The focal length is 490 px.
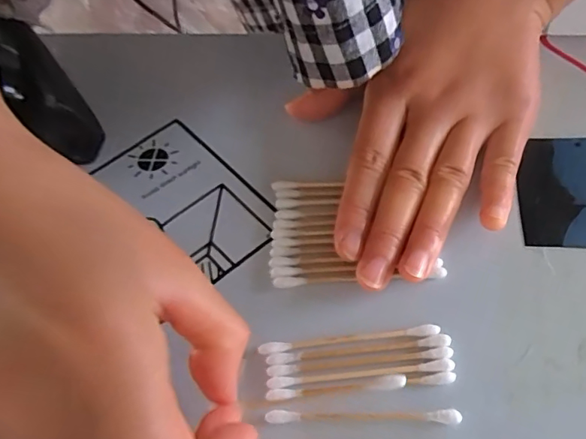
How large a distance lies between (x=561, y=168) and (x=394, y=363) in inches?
4.85

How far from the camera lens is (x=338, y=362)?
7.23 inches

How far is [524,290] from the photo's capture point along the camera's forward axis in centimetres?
18.8

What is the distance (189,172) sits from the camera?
25.1 centimetres

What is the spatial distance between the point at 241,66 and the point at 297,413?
19.5cm

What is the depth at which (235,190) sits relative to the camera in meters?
0.240

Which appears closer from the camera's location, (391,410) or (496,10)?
(391,410)

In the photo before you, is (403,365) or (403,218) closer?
(403,365)

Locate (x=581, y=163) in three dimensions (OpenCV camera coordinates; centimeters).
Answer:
(13.7, -2.7, 21.5)

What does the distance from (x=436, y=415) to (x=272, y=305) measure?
79 millimetres

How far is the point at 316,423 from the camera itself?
0.565 feet

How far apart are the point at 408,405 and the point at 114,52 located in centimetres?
23.9

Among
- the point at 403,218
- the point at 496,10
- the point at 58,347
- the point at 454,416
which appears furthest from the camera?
the point at 496,10

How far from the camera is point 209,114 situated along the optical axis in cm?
27.0

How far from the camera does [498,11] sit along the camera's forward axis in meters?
0.222

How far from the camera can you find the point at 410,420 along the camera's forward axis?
16.6 centimetres

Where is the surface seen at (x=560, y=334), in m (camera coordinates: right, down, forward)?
(0.107, 0.045, 0.174)

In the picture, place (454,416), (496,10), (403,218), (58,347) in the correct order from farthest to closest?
(496,10) > (403,218) > (454,416) > (58,347)

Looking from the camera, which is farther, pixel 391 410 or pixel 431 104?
pixel 431 104

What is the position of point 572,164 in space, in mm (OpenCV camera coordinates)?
(132, -26, 215)

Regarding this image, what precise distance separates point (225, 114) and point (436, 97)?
0.356 feet

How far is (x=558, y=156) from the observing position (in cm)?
21.8

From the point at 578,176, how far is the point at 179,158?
0.622 feet
